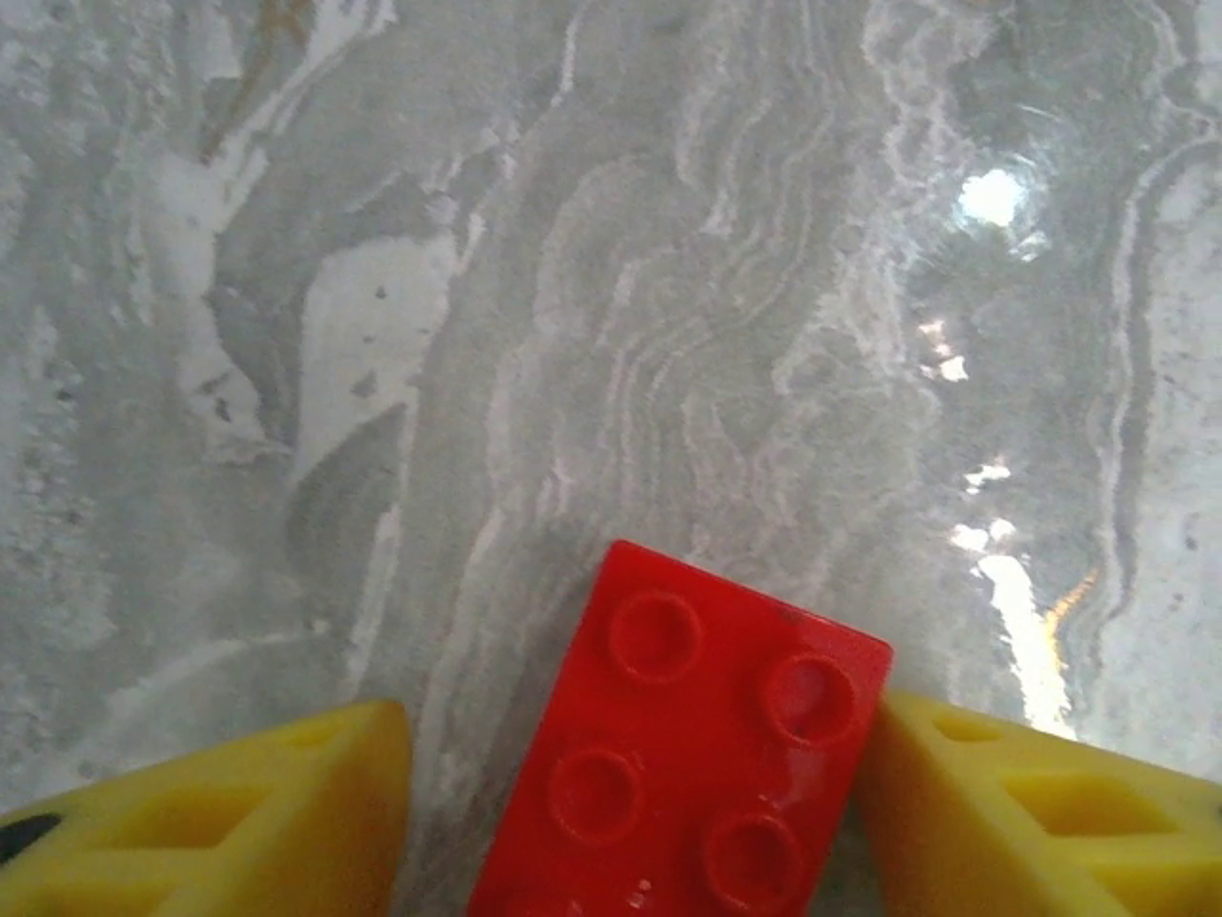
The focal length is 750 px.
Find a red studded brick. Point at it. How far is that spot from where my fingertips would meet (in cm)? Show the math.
Where the fingertips would meet: at (630, 741), depth ≈ 9.3 cm
Red studded brick: at (688, 767), depth ≈ 7.6 cm
Forward = object depth − fingertip depth = 7.6 − 9.3 = -1.7 cm
Right of the fingertips ≈ 0.6 cm
Down from the fingertips ≈ -0.4 cm
Straight-line distance = √(forward² + right² + down²) = √((-1.7)² + 0.6² + (-0.4)²) = 1.8 cm
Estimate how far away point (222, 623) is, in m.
0.098
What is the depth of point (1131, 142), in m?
0.102
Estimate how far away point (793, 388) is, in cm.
10.0
